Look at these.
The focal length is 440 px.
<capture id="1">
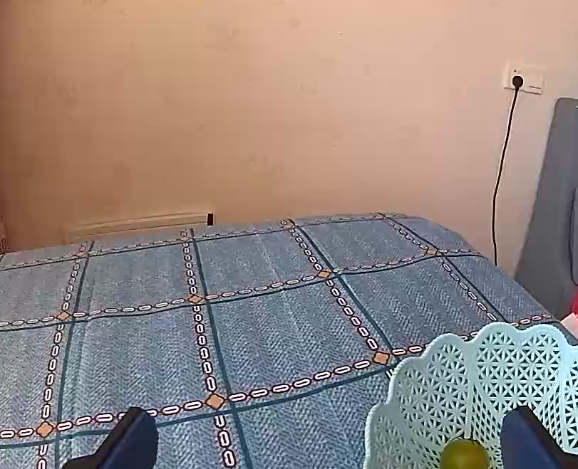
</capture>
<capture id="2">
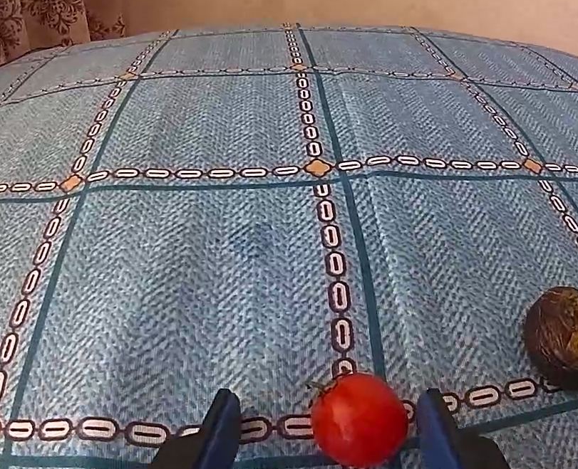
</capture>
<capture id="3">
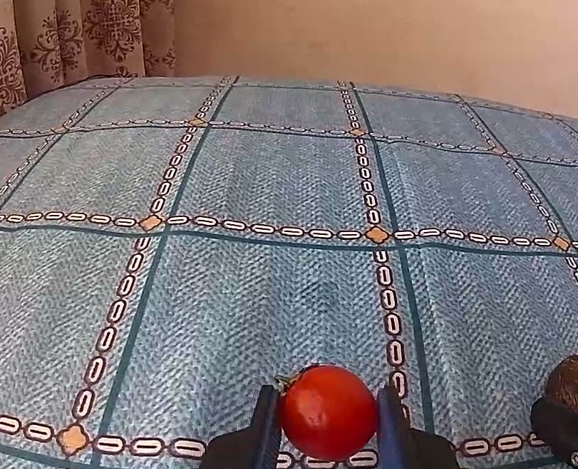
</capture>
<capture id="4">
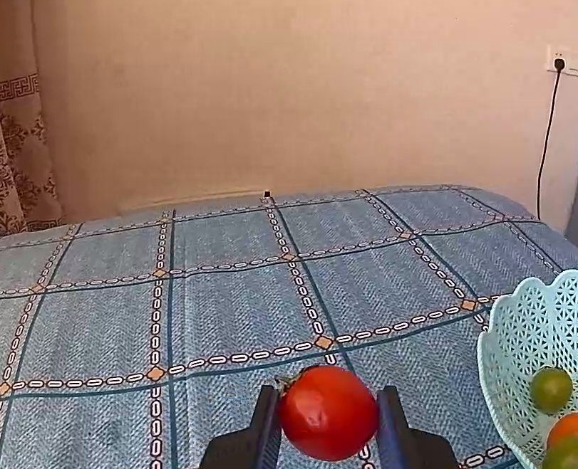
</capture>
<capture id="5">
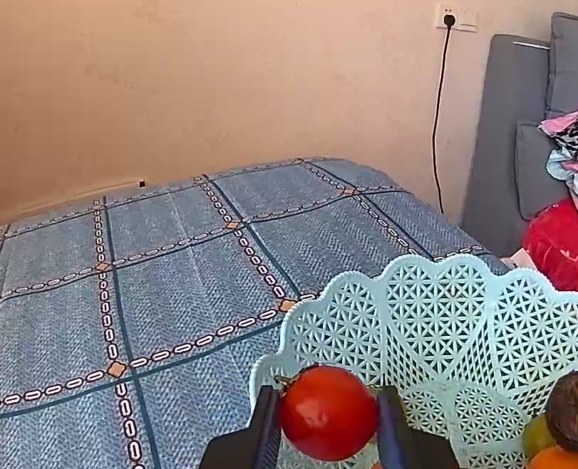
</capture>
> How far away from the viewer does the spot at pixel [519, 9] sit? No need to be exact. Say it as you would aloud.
One hundred twenty-five centimetres
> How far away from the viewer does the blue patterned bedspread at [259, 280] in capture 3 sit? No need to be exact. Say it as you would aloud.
Twenty-one centimetres
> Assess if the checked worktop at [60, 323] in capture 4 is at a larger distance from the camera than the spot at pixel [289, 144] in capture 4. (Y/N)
N
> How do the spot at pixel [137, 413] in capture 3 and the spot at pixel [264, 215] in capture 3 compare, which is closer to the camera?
The spot at pixel [137, 413] in capture 3
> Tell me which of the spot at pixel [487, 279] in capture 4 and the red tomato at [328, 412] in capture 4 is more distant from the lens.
The spot at pixel [487, 279] in capture 4
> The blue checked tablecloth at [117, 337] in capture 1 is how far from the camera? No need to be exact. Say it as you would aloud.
Thirty-four centimetres
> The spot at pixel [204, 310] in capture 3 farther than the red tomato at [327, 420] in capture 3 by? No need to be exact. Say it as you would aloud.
Nine centimetres
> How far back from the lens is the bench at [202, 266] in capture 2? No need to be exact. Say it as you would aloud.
Seventeen centimetres
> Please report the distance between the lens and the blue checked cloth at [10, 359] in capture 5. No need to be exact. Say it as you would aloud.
Twenty-six centimetres
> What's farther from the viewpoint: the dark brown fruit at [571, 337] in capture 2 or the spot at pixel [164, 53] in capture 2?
The spot at pixel [164, 53] in capture 2
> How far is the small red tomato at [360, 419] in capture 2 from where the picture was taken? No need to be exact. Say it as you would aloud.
Eleven centimetres
